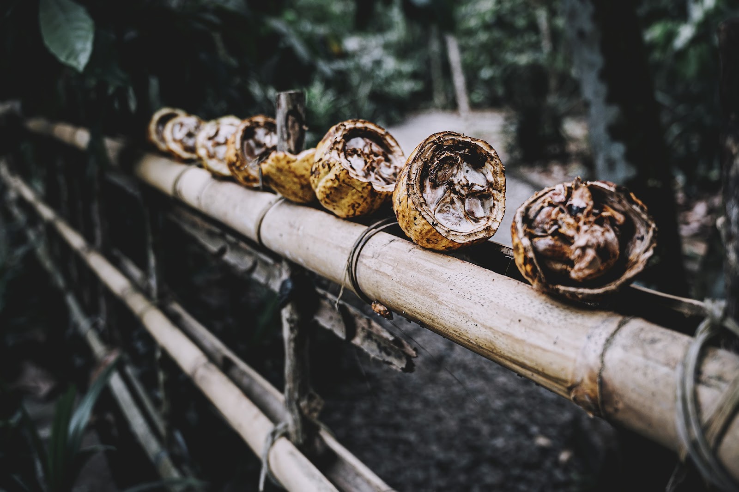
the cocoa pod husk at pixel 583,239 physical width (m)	0.086
